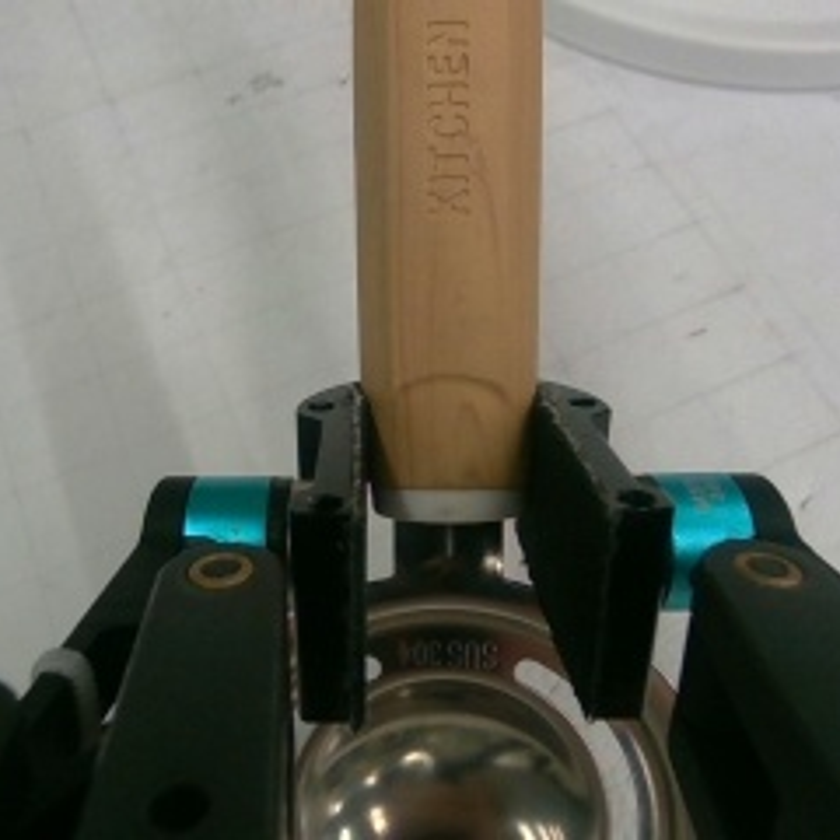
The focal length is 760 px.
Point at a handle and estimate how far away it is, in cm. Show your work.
Pixel: (449, 229)
Endpoints: (358, 260), (537, 260)
Span in pixels = 537 - 358 = 179 px
Real span ≈ 2.0 cm
Depth = focal length * real span / span in pixels = 760 * 2.0 / 179 = 8.5 cm
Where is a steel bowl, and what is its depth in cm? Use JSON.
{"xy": [467, 750], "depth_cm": 8.3}
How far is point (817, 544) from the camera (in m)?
0.151
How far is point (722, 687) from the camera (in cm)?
6.2
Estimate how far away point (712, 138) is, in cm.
19.2
